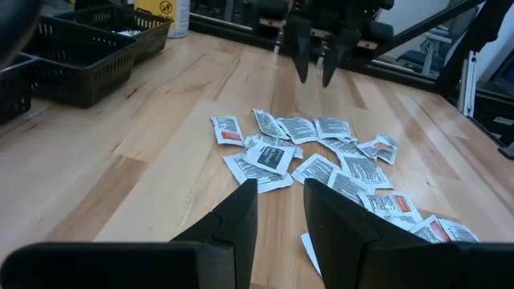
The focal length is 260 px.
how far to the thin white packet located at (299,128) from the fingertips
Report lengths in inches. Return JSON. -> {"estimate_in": 9.4}
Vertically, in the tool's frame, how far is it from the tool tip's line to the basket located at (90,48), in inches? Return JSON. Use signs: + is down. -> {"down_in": -2.4}
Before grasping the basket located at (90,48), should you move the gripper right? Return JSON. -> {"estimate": false}
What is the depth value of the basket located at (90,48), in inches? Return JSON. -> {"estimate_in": 13.2}
